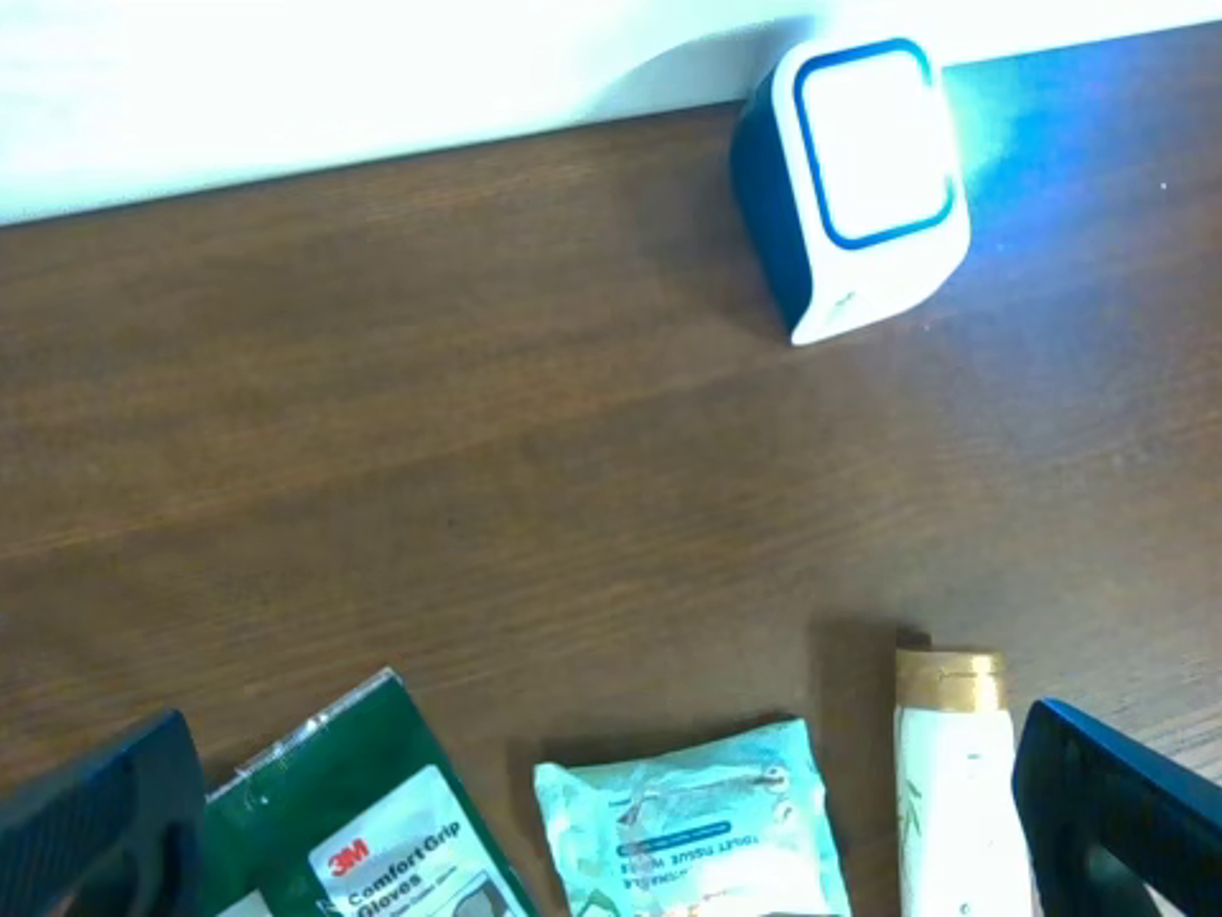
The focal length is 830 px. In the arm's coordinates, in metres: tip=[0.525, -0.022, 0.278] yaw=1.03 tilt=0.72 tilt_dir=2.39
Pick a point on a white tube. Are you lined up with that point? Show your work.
White tube: at (963, 862)
Where the gripper would land if lowered vertically: (493, 684)
Offset right in the image ≈ 0.204 m
Offset up in the image ≈ -0.072 m
Image right, in the arm's axes = (cos(yaw), sin(yaw)) = (cos(1.03), sin(1.03)) = (0.515, 0.857)
Image up, in the arm's axes = (-sin(yaw), cos(yaw)) = (-0.857, 0.515)
Move = offset right × image right + offset up × image up = 0.204 × (0.515, 0.857) + (-0.072) × (-0.857, 0.515) = (0.167, 0.138) m
Target = tip + move = (0.525, -0.022) + (0.167, 0.138) = (0.692, 0.116) m
Length of the move = √(0.167² + 0.138²) = 0.217 m
Lined up (within 0.02 m)? 0.217 ≥ 0.02, so no
